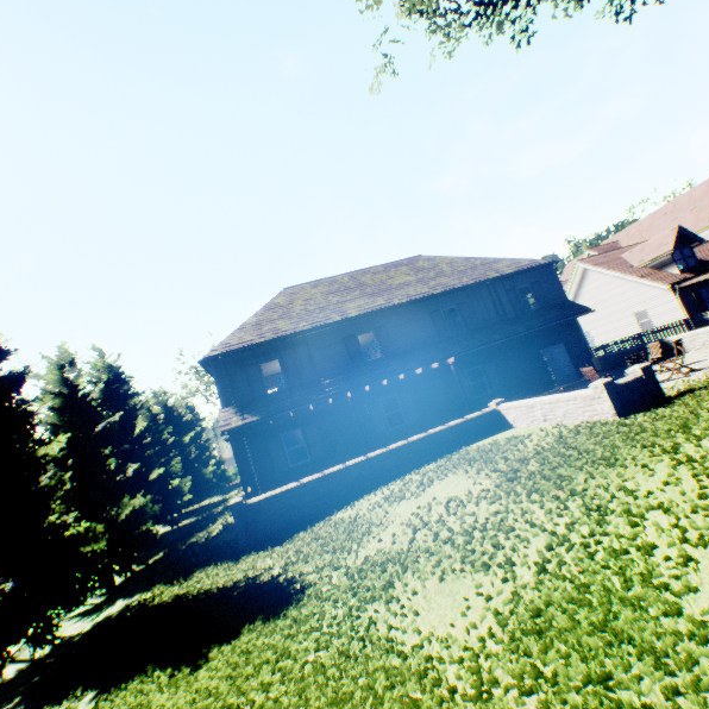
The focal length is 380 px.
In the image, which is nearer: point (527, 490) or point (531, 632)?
point (531, 632)

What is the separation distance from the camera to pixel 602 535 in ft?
15.9

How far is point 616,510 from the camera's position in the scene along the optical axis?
5362 mm

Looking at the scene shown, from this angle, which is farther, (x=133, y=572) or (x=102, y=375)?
(x=102, y=375)

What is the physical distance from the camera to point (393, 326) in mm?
19964

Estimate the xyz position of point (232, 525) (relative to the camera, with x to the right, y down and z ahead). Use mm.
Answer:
(-4978, 6951, 15626)

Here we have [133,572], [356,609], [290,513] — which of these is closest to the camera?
[356,609]

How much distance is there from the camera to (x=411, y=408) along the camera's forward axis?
19.1m

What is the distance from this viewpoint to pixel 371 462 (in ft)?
43.2

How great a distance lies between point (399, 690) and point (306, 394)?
46.2ft

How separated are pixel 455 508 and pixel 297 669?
413 centimetres

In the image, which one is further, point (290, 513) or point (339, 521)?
point (290, 513)

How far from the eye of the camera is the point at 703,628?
3.06 m

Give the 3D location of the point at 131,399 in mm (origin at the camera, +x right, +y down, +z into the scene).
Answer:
(-14066, 2802, 24025)

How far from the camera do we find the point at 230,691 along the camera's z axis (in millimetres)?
5261

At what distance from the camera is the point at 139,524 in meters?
17.4

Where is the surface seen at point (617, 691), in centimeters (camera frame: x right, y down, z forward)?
(193, 247, 283)

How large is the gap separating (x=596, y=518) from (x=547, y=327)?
18761 millimetres

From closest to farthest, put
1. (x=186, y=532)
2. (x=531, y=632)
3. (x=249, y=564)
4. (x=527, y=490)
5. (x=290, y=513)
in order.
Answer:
(x=531, y=632), (x=527, y=490), (x=249, y=564), (x=290, y=513), (x=186, y=532)

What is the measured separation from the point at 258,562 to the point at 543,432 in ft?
29.7

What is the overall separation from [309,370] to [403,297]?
6.51 m

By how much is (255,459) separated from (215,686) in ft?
39.0

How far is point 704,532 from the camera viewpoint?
4.08 m
